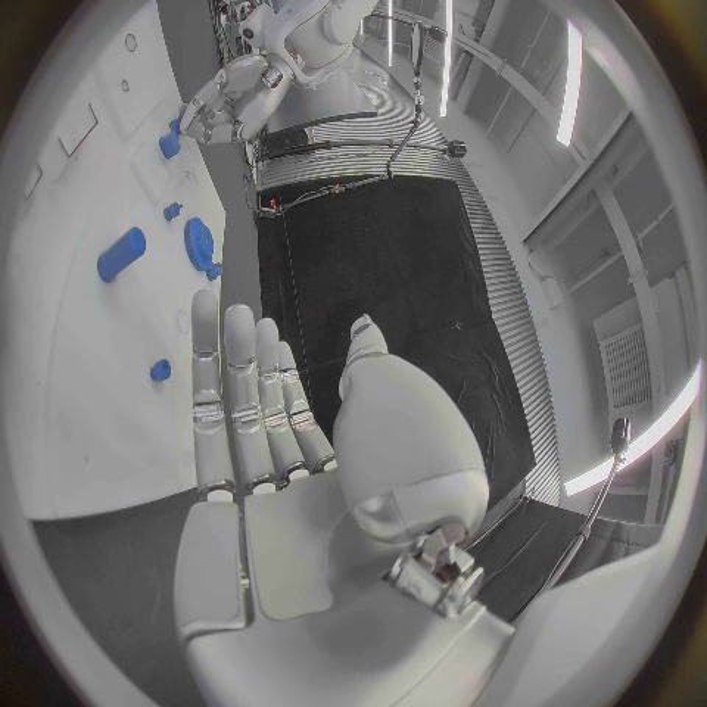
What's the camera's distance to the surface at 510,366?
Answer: 1.083 meters
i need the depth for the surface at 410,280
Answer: 1.067 meters
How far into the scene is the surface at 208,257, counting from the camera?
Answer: 0.230 meters
